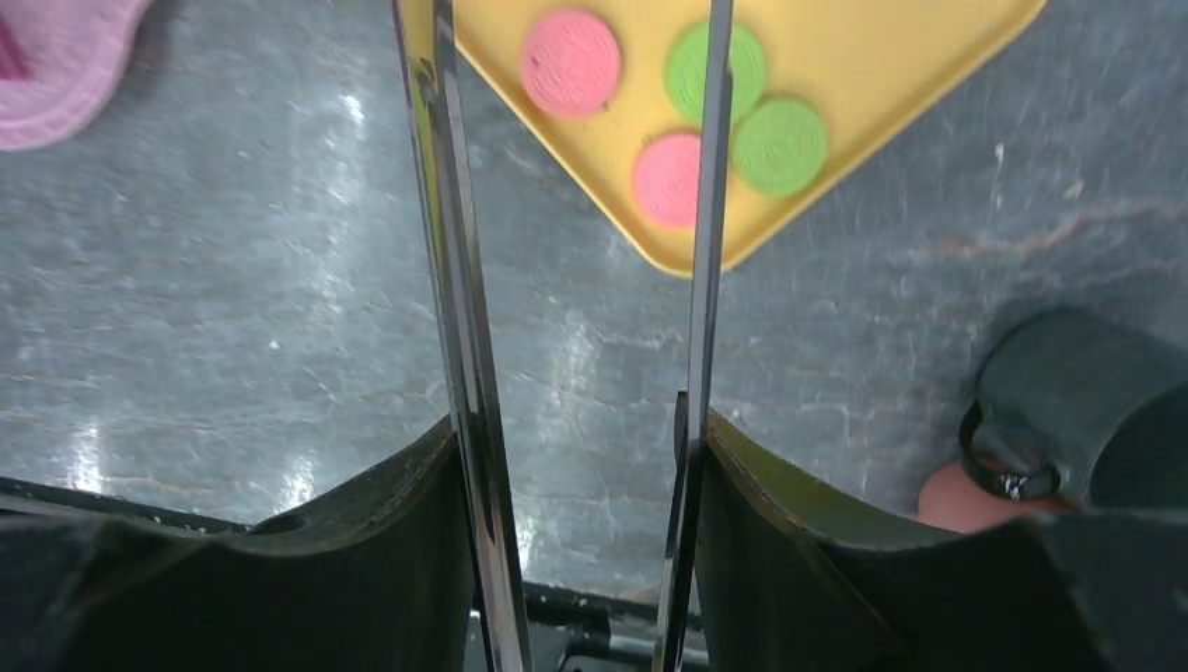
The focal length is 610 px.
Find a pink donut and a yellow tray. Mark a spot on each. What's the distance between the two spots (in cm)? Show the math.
Pink donut: at (570, 56), depth ≈ 26.1 cm
Yellow tray: at (867, 56), depth ≈ 27.2 cm
Offset across the image ≈ 13.5 cm
Depth offset = 27.2 - 26.1 = 1.1 cm
Distance = √(offset across the image² + depth offset²) = √(13.5² + 1.1²) = 13.5 cm
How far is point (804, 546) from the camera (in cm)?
6.3
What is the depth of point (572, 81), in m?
0.265
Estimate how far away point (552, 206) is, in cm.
29.6
